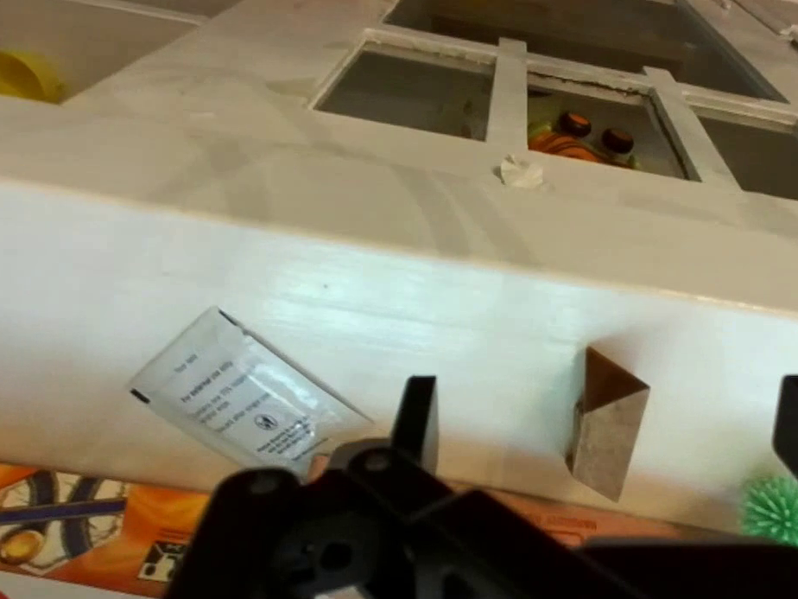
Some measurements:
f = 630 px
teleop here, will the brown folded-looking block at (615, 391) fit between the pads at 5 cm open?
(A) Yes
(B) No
(A)
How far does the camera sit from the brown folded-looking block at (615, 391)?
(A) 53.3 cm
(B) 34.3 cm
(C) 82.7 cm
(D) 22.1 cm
(D)
